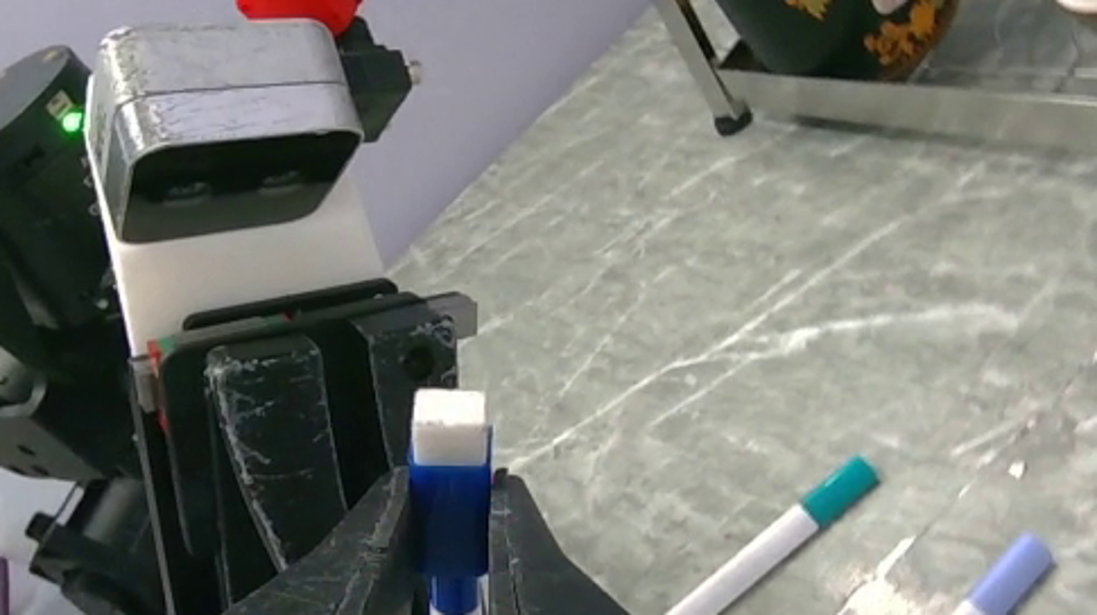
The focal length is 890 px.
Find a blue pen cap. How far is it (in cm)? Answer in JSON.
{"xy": [1023, 564], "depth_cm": 28.5}
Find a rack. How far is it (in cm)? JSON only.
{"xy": [1018, 75], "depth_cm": 42.5}
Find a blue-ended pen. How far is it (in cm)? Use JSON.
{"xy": [451, 451], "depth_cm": 13.5}
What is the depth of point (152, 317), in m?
0.182
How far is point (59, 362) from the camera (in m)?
0.267
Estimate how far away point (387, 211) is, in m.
0.753
